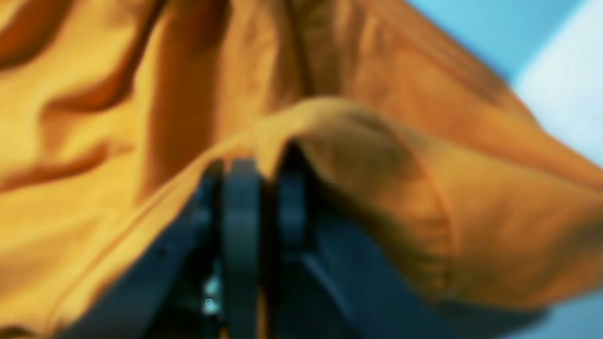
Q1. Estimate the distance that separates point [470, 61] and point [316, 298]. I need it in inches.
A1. 4

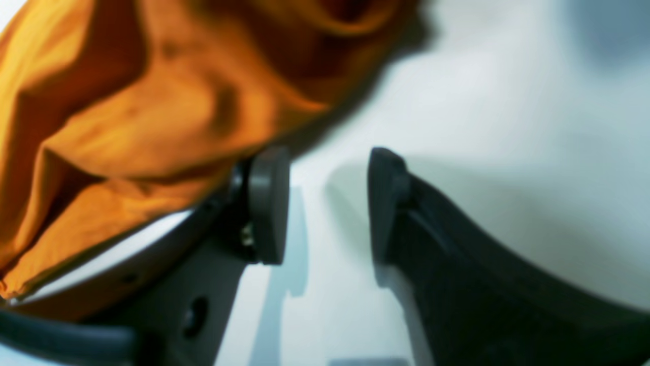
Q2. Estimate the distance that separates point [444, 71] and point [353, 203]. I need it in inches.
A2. 3

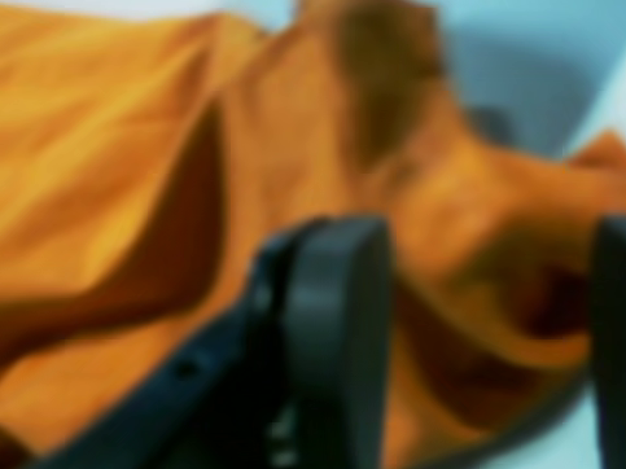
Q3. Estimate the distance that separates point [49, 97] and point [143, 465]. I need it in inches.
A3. 11

